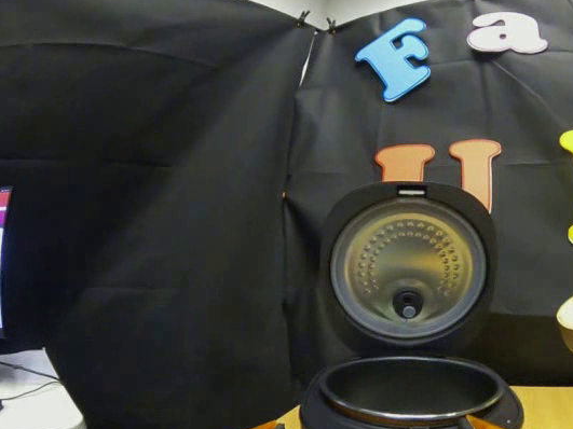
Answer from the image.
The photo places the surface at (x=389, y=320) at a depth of 40.7 cm.
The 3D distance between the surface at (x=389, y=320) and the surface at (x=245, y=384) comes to 60.8 cm.
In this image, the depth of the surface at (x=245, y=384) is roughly 82.4 cm.
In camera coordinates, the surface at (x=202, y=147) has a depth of 91.1 cm.
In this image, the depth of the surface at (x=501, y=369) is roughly 55.4 cm.
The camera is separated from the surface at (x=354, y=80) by 102.8 cm.
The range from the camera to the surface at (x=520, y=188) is 61.4 cm.
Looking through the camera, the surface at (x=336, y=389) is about 30.7 cm away.
